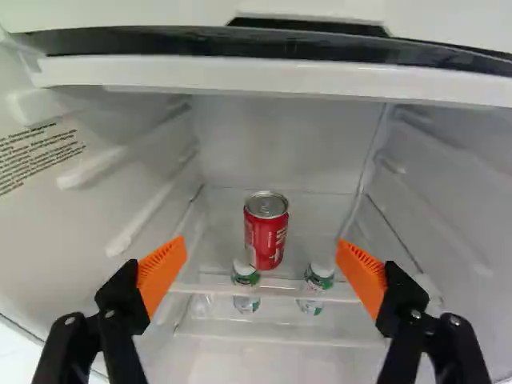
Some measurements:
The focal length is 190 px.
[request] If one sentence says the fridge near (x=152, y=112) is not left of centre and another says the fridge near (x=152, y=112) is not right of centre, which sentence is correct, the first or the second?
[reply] the second
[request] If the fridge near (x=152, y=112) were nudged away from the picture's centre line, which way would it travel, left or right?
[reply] left
